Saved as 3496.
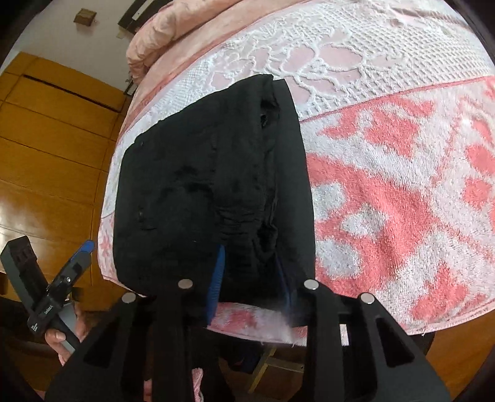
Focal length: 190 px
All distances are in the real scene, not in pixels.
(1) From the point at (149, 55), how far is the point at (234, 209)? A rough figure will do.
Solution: 50 inches.
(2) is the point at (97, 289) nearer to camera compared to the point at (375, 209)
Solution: No.
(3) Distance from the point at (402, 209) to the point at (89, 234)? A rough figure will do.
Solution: 80 inches.
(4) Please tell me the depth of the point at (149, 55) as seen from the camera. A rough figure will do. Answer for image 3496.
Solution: 31 inches.
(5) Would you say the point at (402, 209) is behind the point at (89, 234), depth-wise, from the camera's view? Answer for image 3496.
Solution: No.
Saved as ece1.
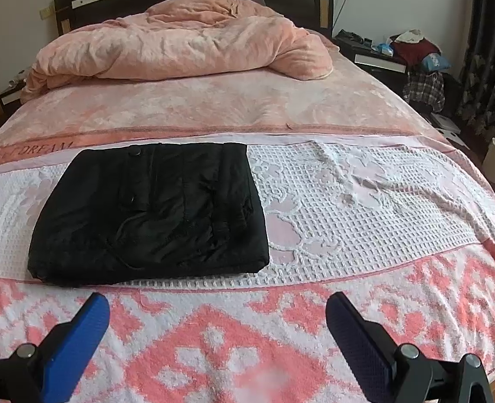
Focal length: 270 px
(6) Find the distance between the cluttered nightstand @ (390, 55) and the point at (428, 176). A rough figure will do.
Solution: 60 inches.
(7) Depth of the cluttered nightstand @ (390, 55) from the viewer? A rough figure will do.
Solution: 59 inches.
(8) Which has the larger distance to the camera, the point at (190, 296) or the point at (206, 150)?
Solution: The point at (206, 150).
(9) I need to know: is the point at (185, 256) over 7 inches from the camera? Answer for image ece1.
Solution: Yes.
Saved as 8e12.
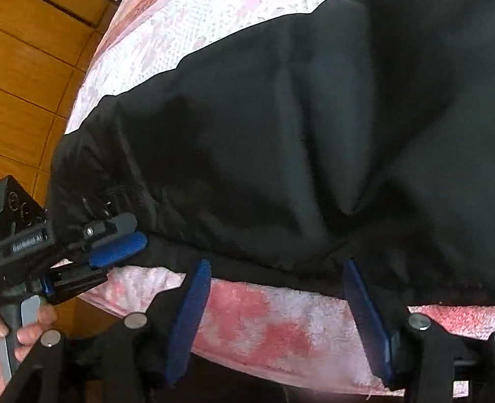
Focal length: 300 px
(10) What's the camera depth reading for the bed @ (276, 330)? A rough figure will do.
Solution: 7 inches.
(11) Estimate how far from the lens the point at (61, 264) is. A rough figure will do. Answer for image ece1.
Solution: 10 inches.
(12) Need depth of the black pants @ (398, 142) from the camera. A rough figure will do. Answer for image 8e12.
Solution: 5 inches.
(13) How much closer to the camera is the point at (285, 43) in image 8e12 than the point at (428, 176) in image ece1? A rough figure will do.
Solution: 14 inches.
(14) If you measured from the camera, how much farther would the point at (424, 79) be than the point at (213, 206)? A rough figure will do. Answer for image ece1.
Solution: 52 inches.
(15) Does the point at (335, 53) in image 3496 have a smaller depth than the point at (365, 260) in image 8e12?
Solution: No.
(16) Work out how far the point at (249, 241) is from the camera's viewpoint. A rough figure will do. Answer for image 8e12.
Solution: 8 inches.
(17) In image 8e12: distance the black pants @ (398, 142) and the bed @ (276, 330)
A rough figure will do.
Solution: 5 inches.
